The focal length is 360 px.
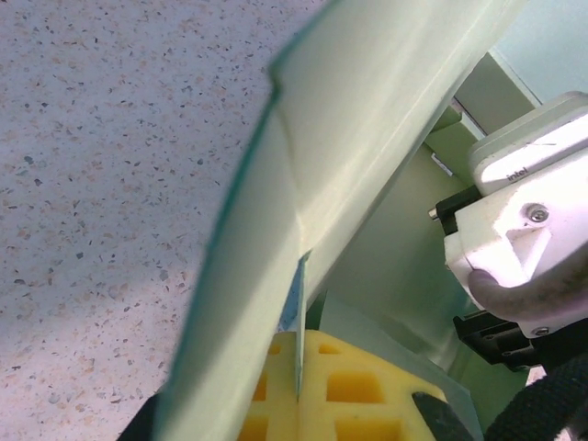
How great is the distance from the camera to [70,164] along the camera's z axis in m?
0.174

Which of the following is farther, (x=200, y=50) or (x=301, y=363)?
(x=200, y=50)

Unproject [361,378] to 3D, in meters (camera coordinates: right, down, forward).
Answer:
(0.013, 0.031, 0.069)

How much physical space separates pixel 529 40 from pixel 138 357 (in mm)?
303

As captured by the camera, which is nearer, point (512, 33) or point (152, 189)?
point (152, 189)

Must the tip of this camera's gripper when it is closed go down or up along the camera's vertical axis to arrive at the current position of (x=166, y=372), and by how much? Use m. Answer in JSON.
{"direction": "down", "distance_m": 0.038}

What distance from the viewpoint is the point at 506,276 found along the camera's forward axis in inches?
4.08

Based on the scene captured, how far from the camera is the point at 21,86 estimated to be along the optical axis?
17.5cm

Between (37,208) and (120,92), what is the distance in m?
0.072

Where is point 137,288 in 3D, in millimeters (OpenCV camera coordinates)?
(-75, 33, 171)

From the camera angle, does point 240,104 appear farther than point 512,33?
No

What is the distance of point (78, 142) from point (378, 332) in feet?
0.604

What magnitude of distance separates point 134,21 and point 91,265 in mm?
137

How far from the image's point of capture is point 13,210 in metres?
0.163

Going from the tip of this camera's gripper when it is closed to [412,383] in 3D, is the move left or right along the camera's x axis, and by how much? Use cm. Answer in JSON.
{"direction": "right", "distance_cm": 2.0}

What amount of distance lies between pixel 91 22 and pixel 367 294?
21.3 cm

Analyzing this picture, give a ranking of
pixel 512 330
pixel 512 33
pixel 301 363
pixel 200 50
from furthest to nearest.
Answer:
pixel 512 33 → pixel 200 50 → pixel 512 330 → pixel 301 363

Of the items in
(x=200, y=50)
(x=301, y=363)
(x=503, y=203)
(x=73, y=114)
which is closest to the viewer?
(x=301, y=363)

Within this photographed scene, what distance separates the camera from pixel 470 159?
120mm

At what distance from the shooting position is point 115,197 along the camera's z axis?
0.581ft

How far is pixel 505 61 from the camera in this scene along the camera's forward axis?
8.87 inches

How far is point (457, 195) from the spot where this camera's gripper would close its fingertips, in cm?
7.5

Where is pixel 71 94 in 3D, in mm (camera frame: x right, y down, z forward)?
(-114, -64, 181)

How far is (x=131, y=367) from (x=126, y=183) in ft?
0.290

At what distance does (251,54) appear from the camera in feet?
0.715

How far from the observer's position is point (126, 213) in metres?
0.177

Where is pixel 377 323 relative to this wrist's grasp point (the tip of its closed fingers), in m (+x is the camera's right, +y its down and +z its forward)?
(0.045, 0.024, 0.106)
